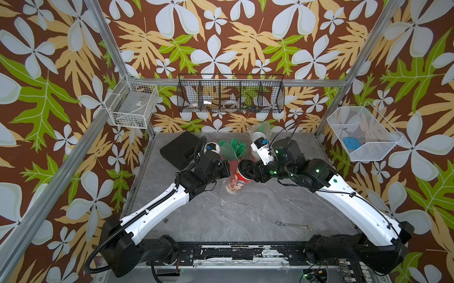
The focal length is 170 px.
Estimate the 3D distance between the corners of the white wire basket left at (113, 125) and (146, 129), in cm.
14.6
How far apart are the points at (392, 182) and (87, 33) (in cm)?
136.3
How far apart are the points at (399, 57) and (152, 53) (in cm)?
105.6
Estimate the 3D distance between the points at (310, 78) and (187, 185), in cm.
87.4
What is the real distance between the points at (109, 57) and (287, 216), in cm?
115.7
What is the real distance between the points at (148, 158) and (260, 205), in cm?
75.3
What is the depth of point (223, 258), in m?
0.762
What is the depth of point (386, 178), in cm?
72.1
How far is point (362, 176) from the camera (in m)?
0.855
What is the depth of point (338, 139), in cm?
79.8
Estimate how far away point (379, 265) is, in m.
0.422
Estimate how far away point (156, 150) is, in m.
1.149
